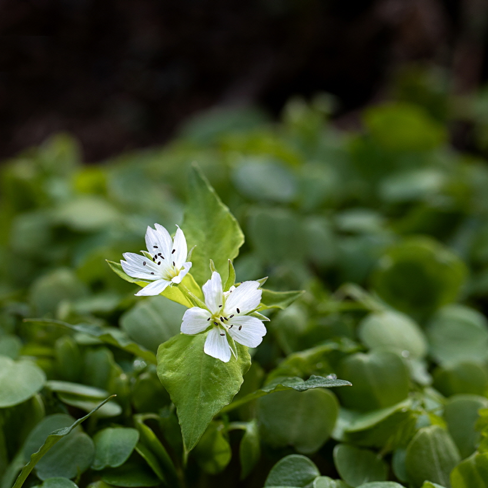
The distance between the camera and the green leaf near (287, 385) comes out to 0.17 m.
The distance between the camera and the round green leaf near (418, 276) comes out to 0.26 m.
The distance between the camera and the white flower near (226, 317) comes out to 0.17 m.
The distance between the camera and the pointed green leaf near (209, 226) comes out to 0.20 m.
